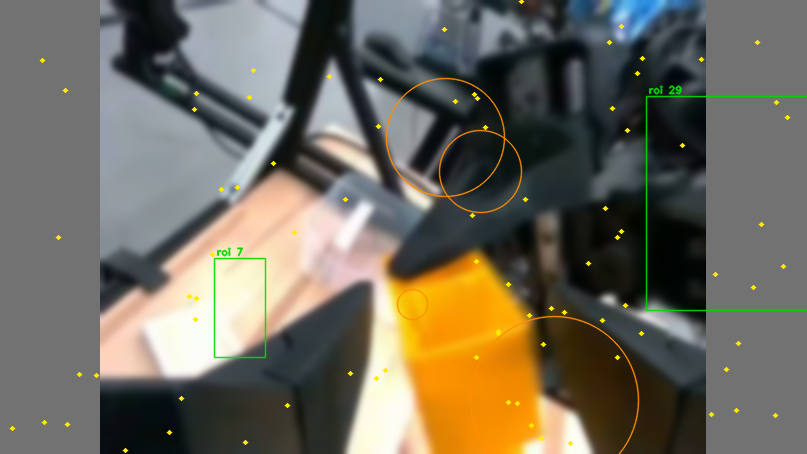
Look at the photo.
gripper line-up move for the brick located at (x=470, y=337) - Right 0.1 cm, then down 0.5 cm.
